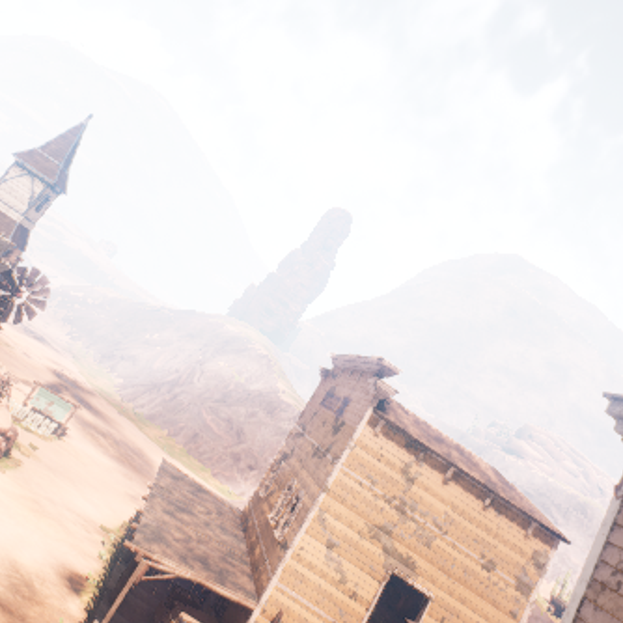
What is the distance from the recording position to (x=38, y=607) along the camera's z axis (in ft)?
71.6

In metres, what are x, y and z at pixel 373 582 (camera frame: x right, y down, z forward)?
(2.02, 8.51, 21.57)

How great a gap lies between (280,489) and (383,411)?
23.0 ft

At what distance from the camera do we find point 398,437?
21934mm

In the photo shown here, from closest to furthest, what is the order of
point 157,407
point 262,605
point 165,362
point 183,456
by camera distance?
point 262,605, point 183,456, point 157,407, point 165,362

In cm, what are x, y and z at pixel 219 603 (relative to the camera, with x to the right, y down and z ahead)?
(-353, 1069, 2526)

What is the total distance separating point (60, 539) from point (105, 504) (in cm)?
757

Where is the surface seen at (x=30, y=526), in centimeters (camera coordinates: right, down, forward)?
(-1157, 849, 2666)

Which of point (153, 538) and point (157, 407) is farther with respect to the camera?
point (157, 407)

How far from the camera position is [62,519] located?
96.5 ft

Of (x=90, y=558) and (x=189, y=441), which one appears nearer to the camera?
(x=90, y=558)

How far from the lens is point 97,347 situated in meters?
81.4

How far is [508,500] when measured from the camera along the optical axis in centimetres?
2224

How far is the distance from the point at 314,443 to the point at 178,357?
192ft

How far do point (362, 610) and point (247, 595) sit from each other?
3.76m

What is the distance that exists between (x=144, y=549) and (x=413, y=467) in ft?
29.8

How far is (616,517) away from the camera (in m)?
7.52

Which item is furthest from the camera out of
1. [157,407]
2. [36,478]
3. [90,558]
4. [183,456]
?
[157,407]

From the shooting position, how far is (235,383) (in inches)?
2868

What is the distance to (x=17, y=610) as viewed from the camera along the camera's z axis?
20.9 meters

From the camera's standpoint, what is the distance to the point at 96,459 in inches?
1631

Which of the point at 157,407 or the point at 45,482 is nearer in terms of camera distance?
the point at 45,482

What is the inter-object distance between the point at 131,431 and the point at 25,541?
105 feet
